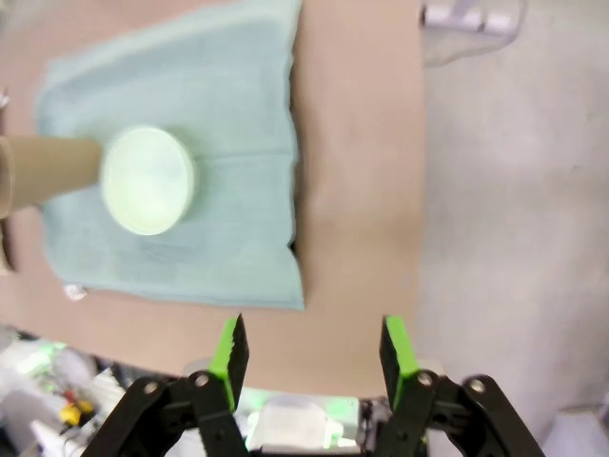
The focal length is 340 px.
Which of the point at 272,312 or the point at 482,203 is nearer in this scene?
the point at 272,312

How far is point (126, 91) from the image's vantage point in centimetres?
36.4

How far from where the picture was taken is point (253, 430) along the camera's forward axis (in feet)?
1.907

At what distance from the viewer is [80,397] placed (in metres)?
0.777

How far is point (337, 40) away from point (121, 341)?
1.685 ft

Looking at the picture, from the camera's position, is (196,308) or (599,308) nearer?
(196,308)

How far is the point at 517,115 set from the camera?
3.478ft

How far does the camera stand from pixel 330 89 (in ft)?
1.079

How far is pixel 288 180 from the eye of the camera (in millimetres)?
344

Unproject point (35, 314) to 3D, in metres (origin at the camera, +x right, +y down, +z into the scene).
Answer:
(-0.534, 0.157, 0.521)

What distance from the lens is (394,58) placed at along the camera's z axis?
30.9cm

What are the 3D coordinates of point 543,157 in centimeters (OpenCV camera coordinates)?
(90.4, -29.5, 107.2)

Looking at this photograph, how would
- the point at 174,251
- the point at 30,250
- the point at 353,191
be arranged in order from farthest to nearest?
the point at 30,250
the point at 174,251
the point at 353,191

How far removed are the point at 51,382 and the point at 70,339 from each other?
0.441m

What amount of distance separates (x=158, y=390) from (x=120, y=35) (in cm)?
44.8

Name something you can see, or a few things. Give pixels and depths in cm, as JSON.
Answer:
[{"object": "bowl", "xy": [147, 182], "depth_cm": 34.8}]

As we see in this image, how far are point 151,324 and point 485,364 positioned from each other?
141.1cm

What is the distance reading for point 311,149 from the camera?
0.348 m
